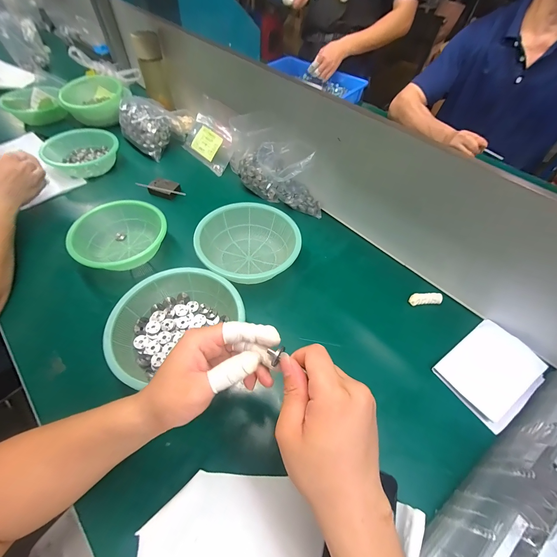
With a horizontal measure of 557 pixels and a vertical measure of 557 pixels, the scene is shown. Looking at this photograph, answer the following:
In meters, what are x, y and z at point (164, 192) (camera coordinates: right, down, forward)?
(-0.260, -0.197, 0.602)

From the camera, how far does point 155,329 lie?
1.366 feet

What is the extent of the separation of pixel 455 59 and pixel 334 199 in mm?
691

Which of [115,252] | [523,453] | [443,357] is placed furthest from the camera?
[115,252]

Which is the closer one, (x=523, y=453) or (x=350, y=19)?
(x=523, y=453)

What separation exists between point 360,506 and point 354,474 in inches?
0.79

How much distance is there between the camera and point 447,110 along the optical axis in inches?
34.98

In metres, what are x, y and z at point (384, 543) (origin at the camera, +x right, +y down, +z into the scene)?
(0.075, 0.187, 0.186)

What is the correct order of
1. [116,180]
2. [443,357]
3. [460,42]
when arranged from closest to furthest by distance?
[443,357] → [116,180] → [460,42]

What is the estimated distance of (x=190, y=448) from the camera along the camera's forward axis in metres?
0.34

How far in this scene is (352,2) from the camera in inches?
34.97

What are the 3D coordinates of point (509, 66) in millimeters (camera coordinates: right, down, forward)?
(666, -610, 758)

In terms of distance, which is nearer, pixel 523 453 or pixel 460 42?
pixel 523 453

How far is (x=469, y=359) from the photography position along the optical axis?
0.42m

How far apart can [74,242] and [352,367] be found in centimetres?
53.1

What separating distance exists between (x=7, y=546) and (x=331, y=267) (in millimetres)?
543

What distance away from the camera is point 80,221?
496 mm

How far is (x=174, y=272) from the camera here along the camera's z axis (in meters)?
0.42

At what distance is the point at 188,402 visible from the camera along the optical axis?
22.6 centimetres

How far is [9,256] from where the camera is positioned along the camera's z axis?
47.2 centimetres

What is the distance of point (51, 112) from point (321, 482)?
43.26 inches

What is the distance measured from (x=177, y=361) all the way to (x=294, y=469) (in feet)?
0.43

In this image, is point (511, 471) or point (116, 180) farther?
point (116, 180)
